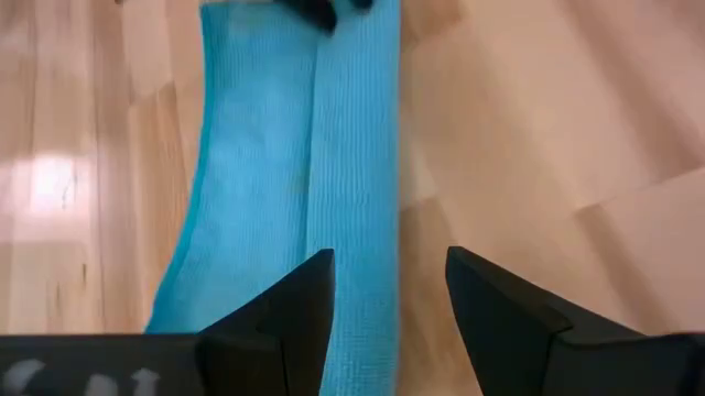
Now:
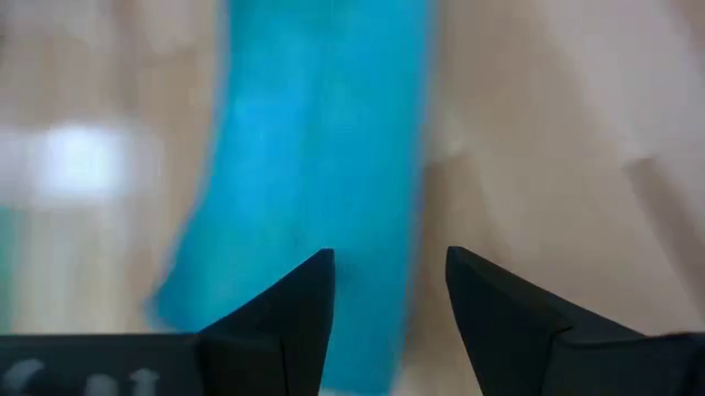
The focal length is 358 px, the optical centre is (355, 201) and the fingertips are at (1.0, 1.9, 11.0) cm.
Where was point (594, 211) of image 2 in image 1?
[551, 252]
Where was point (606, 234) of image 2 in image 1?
[562, 273]
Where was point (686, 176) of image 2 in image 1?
[625, 221]
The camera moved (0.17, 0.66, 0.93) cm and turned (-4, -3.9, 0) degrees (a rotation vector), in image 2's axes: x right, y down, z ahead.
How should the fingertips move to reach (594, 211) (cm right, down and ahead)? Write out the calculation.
Same point in image 1: (551, 252)
Lens distortion: small
Without the rotation = (551, 252) rotated by (4, 3.9, 0) degrees = (582, 228)
Shift in y = 228 - 211 = 17 px
Pixels from centre = 228 - 201 = 27 px
Depth = (focal length × move down - pixels from centre × move ahead) / shift = (358 × 0.66 - 27 × 0.93) / 17 = (236.28 - 25.11) / 17 = 211.17 / 17 = 12.4 cm
Right of the camera = (x - centre x) × depth / focal length = (594 - 355) × 12.4 / 358 = 8.3 cm
Down from the camera = (y - centre y) × depth / focal length = (211 - 201) × 12.4 / 358 = 0.3 cm
From the fingertips = (right, down, depth) - fingertips = (8.3, 0.3, 12.4) - (1.0, 1.9, 11.0) = (7.3, -1.6, 1.4) cm
Would closing now pinch that exact spot? no
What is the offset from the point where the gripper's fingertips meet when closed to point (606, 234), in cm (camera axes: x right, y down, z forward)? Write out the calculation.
Same point in image 1: (562, 273)
Lens distortion: small
Without the rotation = (562, 273) rotated by (4, 3.9, 0) degrees = (593, 250)
Shift in y = 250 - 234 = 16 px
Pixels from centre = 250 - 201 = 49 px
Depth = (focal length × move down - pixels from centre × move ahead) / shift = (358 × 0.66 - 49 × 0.93) / 16 = (236.28 - 45.57) / 16 = 190.71 / 16 = 11.9 cm
Right of the camera ≈ 8.5 cm
Down from the camera ≈ 1.1 cm
From the fingertips = (right, down, depth) - fingertips = (8.5, 1.1, 11.9) - (1.0, 1.9, 11.0) = (7.5, -0.8, 0.9) cm
Would closing now pinch that exact spot? no
